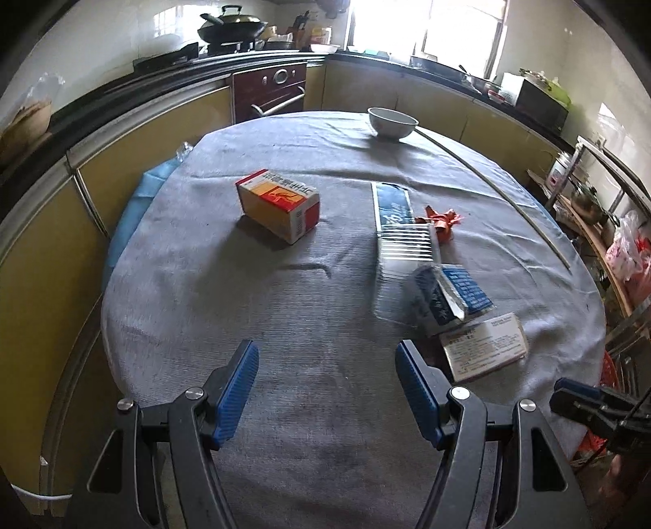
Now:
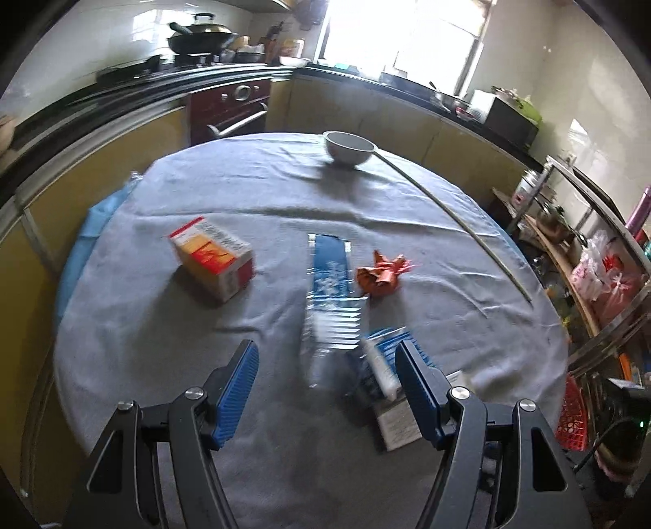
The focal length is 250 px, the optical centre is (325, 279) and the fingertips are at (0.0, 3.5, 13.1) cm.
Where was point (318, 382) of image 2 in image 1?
[387, 314]
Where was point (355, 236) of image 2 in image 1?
[409, 191]
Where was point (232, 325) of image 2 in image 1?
[300, 263]
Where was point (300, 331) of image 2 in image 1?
[368, 267]
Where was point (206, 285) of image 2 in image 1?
[271, 229]
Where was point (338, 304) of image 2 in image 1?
[408, 233]
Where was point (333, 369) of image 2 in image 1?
[402, 302]
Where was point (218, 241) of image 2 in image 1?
[285, 186]
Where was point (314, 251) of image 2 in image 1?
[378, 195]
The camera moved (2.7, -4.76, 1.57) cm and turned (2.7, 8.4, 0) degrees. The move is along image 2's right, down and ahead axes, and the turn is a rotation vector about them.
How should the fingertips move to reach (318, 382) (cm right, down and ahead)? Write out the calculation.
Match in image 1: (387, 314)
Lens distortion: too large to triangulate
Depth ≈ 20.7 cm
Right of the camera ≈ -0.6 cm
Down from the camera ≈ 9.0 cm
From the fingertips = (right, down, depth) − fingertips = (-0.6, 9.0, 20.7) − (0.0, 3.5, 13.1) = (-0.6, 5.5, 7.6) cm
Between the fingers? no
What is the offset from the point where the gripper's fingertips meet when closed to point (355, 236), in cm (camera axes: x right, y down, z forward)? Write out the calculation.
Match in image 1: (409, 191)
Lens distortion: too large to triangulate
Depth ≈ 34.8 cm
Right of the camera ≈ 4.3 cm
Down from the camera ≈ -6.1 cm
From the fingertips = (right, down, depth) − fingertips = (4.3, -6.1, 34.8) − (0.0, 3.5, 13.1) = (4.3, -9.6, 21.7) cm
Between the fingers? no
